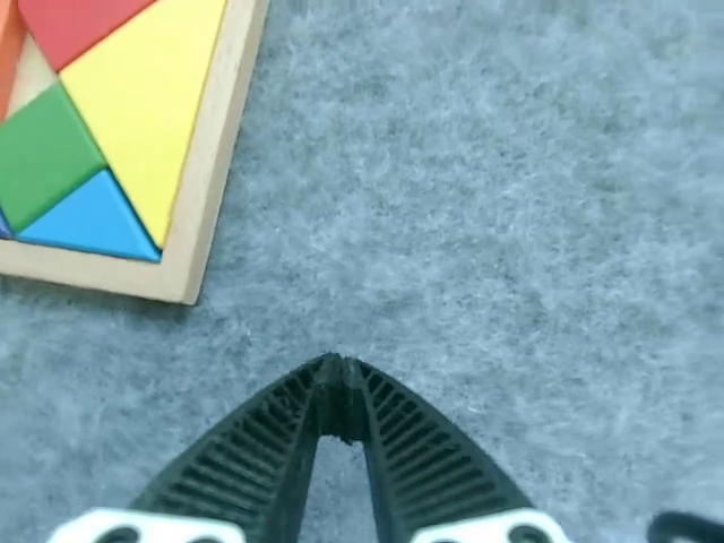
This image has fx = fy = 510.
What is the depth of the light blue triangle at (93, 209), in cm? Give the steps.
Actual span: about 2.3 cm
Edges: (87, 250), (99, 171)
Span in pixels = sqrt((99 - 87)^2 + (250 - 171)^2) = 80 px
Depth = focal length * actual span / span in pixels = 510 * 2.3 / 80 = 14.7 cm
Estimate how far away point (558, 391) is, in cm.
13.3
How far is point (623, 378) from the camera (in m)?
0.13
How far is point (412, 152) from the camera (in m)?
0.15
